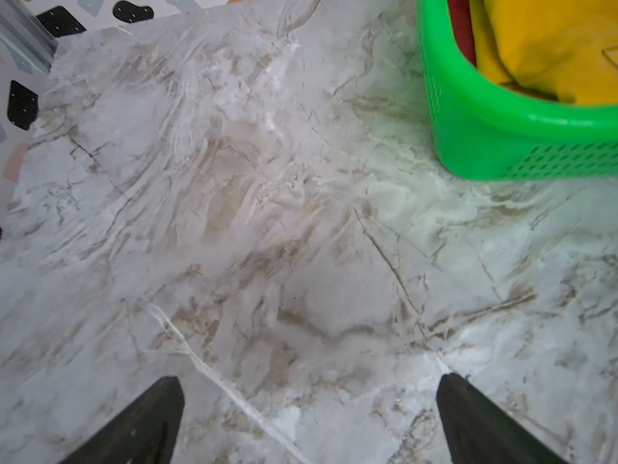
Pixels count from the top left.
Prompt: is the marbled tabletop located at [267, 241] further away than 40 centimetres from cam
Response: nope

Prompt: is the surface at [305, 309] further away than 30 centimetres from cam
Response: nope

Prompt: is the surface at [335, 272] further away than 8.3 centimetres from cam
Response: yep

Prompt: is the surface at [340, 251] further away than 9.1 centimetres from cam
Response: yep

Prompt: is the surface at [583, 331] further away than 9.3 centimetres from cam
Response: yep

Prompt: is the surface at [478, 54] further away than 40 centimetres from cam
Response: nope

